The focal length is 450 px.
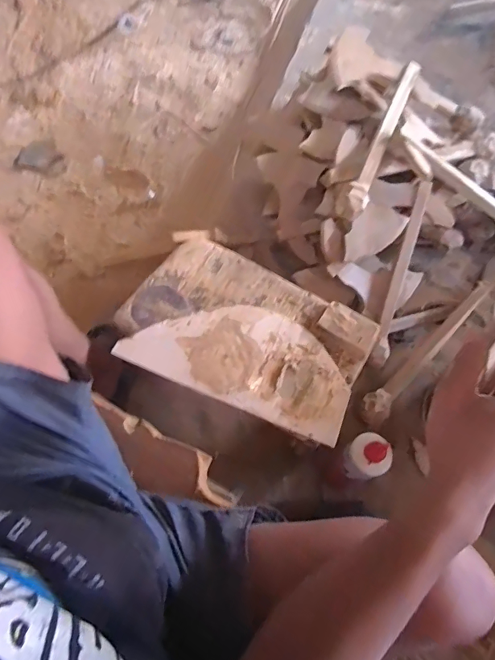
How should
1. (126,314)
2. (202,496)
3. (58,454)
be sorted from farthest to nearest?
(126,314)
(202,496)
(58,454)

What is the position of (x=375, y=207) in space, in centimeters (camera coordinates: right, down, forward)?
(25.4, -24.3, 88.7)

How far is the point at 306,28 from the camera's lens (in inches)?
56.80

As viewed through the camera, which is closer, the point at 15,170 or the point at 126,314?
the point at 126,314

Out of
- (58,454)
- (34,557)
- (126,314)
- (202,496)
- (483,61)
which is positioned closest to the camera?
(34,557)

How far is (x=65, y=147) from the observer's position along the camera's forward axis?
51.35 inches

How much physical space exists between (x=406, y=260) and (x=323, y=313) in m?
0.260

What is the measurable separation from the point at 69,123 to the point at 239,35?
2.195ft

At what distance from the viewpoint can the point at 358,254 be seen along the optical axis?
2.825 ft

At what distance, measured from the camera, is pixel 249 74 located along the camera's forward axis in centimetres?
142.2

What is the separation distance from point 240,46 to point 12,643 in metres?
1.682

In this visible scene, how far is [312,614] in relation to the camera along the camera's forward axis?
36.6 cm

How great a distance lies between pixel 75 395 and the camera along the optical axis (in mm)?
550

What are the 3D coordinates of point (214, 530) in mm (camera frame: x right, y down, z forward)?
(-38, 227, 505)

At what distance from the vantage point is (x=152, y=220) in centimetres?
116.1

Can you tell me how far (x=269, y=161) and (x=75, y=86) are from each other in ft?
2.829

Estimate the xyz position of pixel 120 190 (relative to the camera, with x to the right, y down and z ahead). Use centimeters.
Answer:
(-34.6, -37.8, 121.0)

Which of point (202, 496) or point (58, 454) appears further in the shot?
point (202, 496)

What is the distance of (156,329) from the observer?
733mm

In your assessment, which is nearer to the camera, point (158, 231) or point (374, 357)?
point (374, 357)

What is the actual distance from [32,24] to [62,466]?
5.430ft

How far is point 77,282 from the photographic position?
3.352 ft

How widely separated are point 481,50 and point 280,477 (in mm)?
1496
